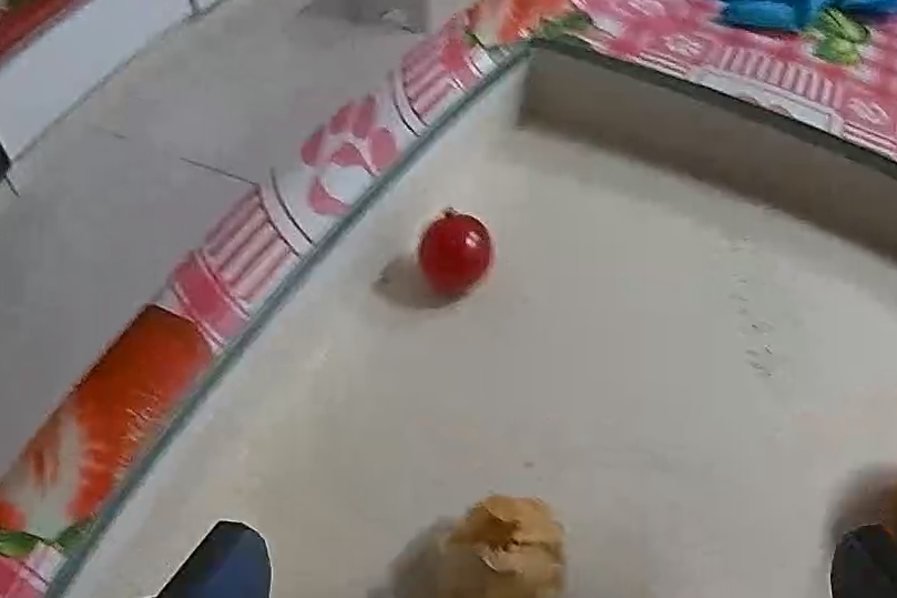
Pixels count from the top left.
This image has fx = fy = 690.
Prompt: At a 55 millimetres opening, is the small red fruit at pixel [452, 246] narrow enough for the gripper fingers? Yes or no?
Response: yes

Prompt: Horizontal direction for moving the white tray at pixel [699, 351] to the small red fruit at pixel [452, 246]? (left/right)
Response: left

Prompt: is the white tray at pixel [699, 351] down or up from the small red fruit at pixel [452, 246] in the photo? one word answer
Response: down

